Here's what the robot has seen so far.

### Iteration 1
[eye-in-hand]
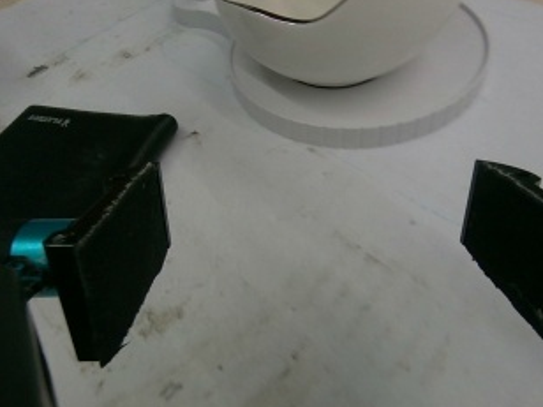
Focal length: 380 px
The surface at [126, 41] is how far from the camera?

12.5 in

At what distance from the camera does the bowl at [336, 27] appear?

6.5 in

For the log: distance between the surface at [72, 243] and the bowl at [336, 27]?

5.6 in

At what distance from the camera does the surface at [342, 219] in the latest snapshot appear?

7.3 in

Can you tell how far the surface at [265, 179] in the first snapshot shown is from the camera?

8.1 in


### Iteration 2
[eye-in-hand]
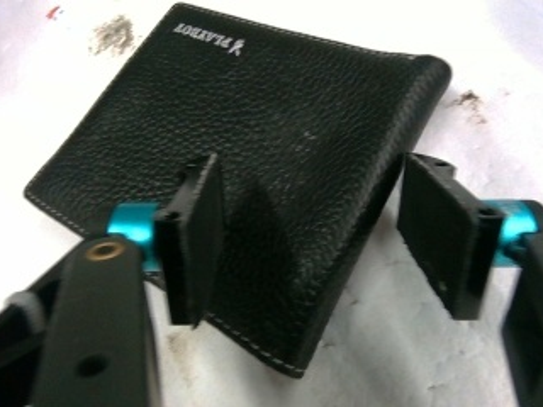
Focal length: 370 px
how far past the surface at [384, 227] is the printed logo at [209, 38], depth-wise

1.2 in

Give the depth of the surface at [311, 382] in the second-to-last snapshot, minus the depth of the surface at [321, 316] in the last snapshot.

2.1 in

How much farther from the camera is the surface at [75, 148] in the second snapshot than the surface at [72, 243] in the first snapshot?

2.5 in


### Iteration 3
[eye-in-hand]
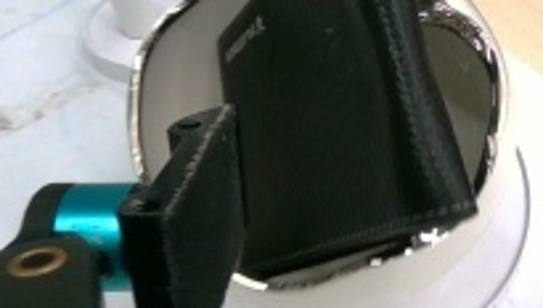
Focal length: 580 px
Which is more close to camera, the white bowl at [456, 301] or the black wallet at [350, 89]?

the black wallet

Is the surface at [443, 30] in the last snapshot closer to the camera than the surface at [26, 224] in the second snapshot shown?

no


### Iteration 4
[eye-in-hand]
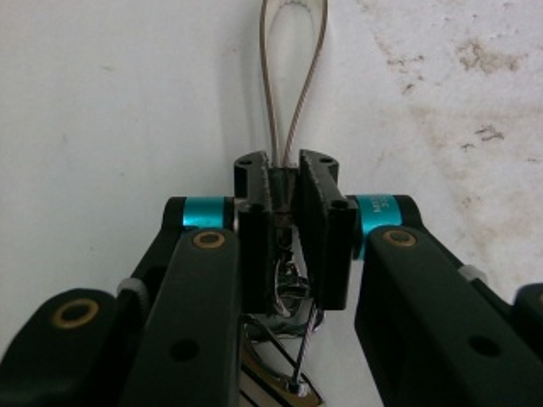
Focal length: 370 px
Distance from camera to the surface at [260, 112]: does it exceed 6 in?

no

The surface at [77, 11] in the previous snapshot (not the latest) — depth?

13.8 in

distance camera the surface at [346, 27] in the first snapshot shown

6.5 in

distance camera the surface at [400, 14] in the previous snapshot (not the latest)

5.5 in

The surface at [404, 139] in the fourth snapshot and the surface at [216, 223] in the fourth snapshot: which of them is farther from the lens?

the surface at [404, 139] in the fourth snapshot

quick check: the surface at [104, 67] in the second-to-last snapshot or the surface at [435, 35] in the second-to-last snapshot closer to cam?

the surface at [435, 35] in the second-to-last snapshot

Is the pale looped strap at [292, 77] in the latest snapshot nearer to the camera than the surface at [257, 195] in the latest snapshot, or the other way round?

the surface at [257, 195] in the latest snapshot

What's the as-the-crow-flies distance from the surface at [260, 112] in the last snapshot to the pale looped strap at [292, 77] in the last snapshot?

0.7 in

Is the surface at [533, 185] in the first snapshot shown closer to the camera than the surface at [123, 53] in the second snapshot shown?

yes

